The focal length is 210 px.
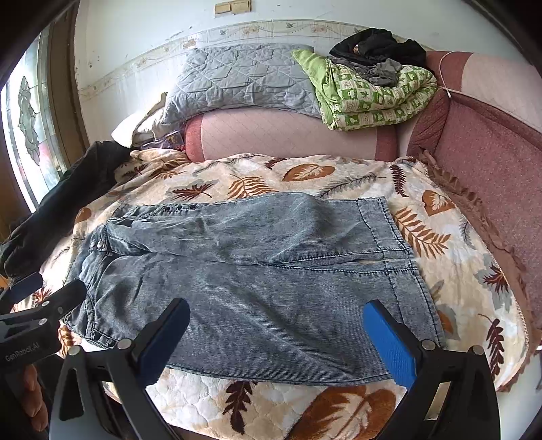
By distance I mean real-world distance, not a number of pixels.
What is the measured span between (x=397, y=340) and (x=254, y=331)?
18.7 cm

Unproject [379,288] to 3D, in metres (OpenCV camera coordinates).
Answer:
(0.147, 0.070, 0.259)

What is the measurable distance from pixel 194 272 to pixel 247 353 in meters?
0.145

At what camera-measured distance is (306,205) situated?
0.366 meters

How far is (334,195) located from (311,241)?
19.2cm

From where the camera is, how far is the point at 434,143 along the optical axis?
55.5 centimetres

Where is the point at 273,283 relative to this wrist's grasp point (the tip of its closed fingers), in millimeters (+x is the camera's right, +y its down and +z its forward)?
(-2, 27, 154)

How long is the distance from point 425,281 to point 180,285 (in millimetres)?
376

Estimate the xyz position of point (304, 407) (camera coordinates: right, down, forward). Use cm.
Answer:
(3.2, 17.8, 16.4)

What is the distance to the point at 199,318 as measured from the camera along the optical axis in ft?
0.778

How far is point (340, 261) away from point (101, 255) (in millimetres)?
443

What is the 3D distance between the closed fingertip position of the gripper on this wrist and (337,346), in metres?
0.136

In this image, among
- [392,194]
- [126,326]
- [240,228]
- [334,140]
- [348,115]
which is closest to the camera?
[126,326]

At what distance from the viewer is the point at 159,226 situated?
0.324 m

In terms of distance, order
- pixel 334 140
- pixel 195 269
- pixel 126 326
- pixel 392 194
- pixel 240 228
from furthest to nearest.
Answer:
pixel 334 140
pixel 392 194
pixel 240 228
pixel 195 269
pixel 126 326

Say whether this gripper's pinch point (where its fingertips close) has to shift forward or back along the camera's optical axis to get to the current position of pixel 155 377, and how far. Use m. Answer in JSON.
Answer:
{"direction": "back", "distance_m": 0.068}

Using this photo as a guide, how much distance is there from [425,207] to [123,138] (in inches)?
43.84

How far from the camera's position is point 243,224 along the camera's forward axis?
0.362 metres

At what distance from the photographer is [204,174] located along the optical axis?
1.909 ft

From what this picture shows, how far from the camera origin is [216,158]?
0.698 m

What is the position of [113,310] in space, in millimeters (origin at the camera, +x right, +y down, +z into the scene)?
(-232, 105, 220)

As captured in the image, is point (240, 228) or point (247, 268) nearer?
point (247, 268)

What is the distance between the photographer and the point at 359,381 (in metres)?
0.169

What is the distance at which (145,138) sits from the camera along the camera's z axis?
0.668 m

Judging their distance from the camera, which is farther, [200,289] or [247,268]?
[247,268]

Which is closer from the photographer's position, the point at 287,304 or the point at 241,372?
the point at 241,372

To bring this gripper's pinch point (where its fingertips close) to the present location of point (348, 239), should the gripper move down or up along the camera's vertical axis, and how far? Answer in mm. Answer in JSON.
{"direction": "up", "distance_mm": 35}
